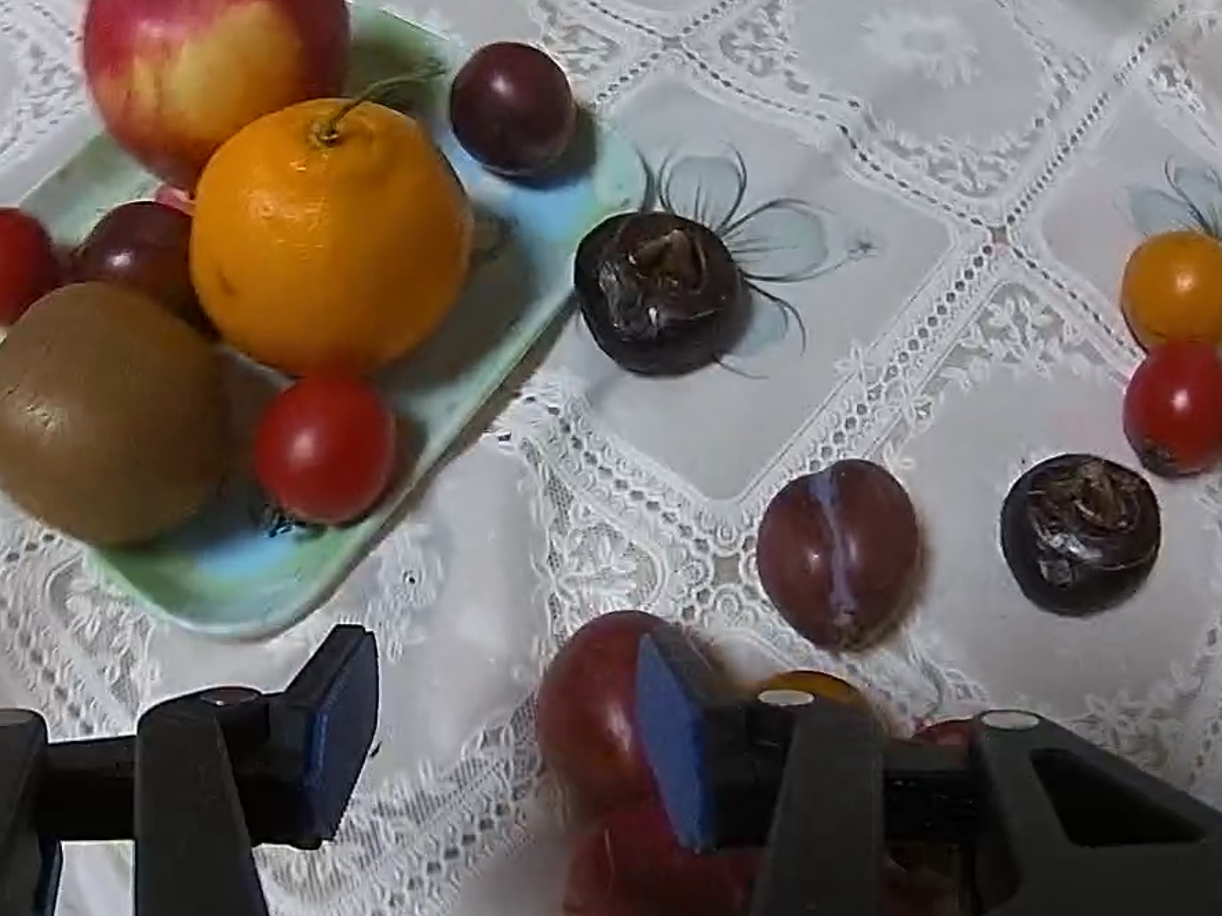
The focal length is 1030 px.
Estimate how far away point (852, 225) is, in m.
0.287
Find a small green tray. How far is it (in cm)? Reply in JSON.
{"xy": [285, 575], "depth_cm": 23.4}
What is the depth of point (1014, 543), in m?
0.228
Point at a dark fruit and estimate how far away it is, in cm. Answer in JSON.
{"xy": [660, 295], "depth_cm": 25.5}
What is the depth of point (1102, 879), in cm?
6.2
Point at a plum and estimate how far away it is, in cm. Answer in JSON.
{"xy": [839, 554], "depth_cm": 21.3}
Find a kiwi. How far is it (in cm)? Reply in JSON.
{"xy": [99, 412], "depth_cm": 21.0}
